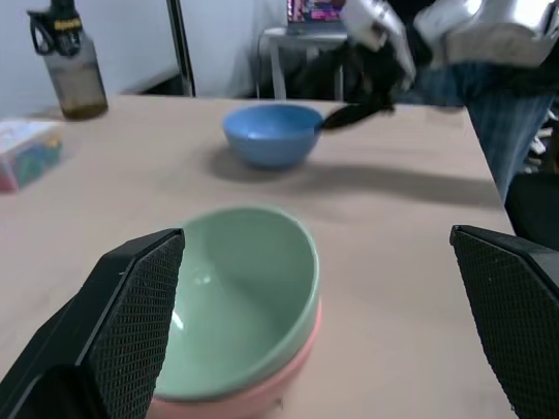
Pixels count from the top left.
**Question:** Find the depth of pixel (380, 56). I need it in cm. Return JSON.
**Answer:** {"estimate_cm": 40.9}

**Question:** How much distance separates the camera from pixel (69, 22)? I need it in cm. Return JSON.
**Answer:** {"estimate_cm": 67.3}

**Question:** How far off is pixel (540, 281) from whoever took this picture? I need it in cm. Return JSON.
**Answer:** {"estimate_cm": 7.0}

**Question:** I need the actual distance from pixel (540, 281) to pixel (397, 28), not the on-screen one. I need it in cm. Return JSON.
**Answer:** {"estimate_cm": 38.3}

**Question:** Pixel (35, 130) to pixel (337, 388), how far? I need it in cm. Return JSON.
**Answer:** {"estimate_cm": 54.1}

